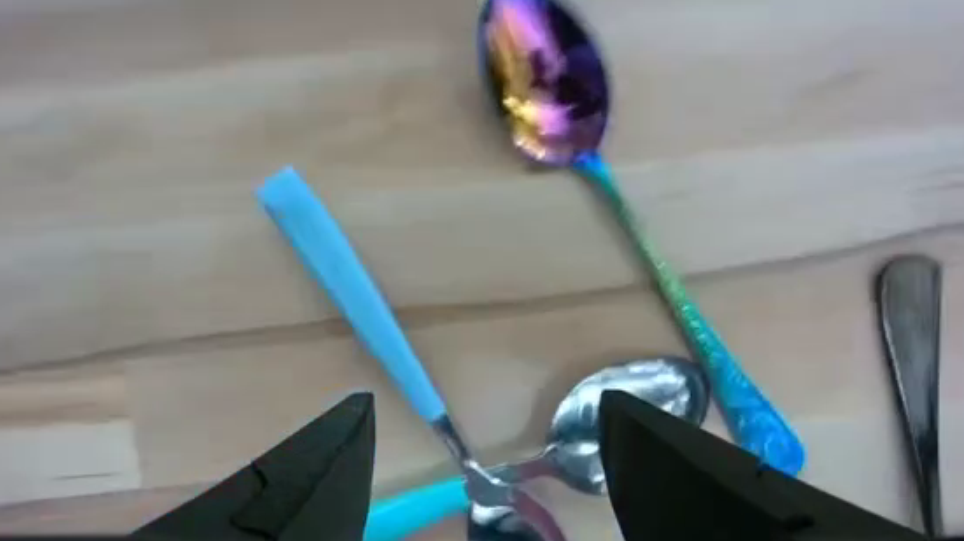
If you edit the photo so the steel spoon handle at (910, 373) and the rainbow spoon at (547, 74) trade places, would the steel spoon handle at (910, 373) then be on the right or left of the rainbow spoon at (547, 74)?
Left
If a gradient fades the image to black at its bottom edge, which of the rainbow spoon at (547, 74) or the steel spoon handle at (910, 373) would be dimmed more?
The steel spoon handle
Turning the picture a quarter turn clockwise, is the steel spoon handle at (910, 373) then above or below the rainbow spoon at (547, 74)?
Below
